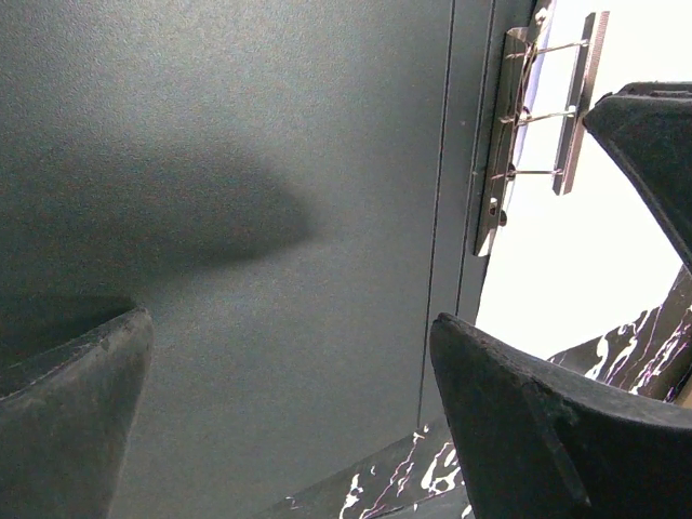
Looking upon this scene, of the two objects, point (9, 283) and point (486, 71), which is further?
point (486, 71)

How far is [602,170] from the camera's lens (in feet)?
0.835

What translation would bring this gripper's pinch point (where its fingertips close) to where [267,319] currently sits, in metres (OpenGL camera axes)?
(-0.012, -0.004, -0.031)

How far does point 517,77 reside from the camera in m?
0.187

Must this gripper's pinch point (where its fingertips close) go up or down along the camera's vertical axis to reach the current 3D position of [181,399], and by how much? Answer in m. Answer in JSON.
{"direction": "down", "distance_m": 0.034}

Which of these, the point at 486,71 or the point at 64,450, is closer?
the point at 64,450

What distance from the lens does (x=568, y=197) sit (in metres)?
0.246

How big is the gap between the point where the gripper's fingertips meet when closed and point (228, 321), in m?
0.033

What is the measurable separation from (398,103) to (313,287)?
2.96 inches

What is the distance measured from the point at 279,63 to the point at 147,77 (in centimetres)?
3.9

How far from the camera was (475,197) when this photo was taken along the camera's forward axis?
21.4 cm

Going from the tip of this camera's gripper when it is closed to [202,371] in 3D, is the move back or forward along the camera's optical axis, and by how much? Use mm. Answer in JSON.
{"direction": "forward", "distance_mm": 24}

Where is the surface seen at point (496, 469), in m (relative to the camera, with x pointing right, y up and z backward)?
(0.033, -0.046, -0.105)

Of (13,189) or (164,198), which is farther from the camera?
(164,198)

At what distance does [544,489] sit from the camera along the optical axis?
8.6cm

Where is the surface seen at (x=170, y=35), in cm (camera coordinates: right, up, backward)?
(-4.7, 6.0, -12.0)

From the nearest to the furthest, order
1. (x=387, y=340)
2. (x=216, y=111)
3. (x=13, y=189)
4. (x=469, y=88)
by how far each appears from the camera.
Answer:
1. (x=13, y=189)
2. (x=216, y=111)
3. (x=469, y=88)
4. (x=387, y=340)

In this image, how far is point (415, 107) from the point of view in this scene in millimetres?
175

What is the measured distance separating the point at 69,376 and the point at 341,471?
0.194 meters

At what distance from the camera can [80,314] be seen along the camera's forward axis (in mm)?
137

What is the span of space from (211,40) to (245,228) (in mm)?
59

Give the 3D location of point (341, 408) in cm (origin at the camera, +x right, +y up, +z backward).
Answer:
(-0.3, -7.2, -22.6)

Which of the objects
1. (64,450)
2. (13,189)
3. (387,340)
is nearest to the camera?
(64,450)

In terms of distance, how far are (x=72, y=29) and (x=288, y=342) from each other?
0.424 ft

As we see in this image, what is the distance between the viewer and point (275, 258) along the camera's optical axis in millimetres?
169

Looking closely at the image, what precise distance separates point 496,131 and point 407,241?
2.31 inches

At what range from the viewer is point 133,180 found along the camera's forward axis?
130 mm
